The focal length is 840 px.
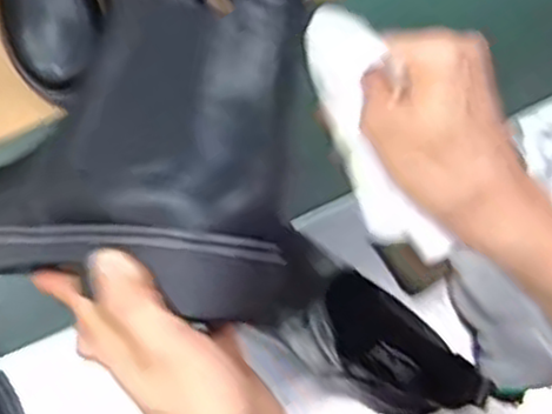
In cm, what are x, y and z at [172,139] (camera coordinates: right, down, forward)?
(-4.8, -3.1, 38.6)

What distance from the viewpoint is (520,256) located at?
0.376 m

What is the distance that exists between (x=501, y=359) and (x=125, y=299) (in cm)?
39.5

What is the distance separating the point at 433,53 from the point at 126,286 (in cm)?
16.5

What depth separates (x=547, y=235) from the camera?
1.236ft

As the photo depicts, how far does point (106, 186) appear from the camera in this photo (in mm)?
393

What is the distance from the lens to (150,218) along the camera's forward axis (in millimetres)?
388

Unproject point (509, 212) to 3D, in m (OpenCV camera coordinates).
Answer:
(0.101, 0.002, 0.367)

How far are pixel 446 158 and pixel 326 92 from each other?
0.062 meters

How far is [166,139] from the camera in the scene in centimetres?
38.7

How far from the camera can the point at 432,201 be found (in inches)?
14.87

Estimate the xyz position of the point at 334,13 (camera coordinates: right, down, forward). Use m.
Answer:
(0.026, -0.087, 0.373)

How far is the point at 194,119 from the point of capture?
1.257ft

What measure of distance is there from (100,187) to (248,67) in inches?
3.53

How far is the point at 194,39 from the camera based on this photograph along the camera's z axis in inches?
15.21

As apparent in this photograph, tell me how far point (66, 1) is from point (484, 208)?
481mm

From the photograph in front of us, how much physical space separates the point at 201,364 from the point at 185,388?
0.46 inches

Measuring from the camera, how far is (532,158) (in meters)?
0.681
